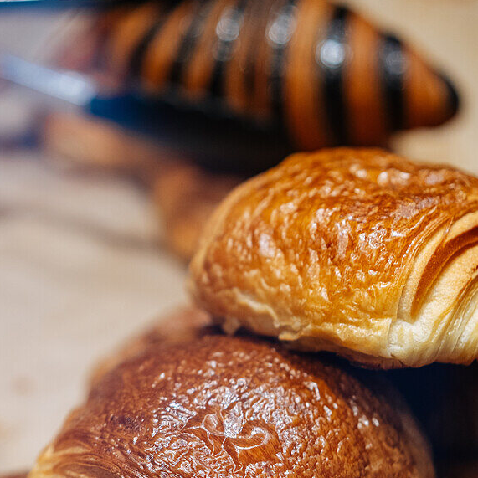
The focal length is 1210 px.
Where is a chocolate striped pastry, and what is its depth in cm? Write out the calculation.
Pixel: (265, 59)
Edges: (94, 23), (456, 98)
Size in the image = √((456 − 94)² + (98 − 23)²) = 370 px
Real size ≈ 14.4 cm
Depth = focal length × real size / size in the image = 1210 × 14.4 / 370 = 47.1 cm
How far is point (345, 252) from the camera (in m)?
0.287
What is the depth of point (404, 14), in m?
0.544
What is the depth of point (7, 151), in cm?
57.4
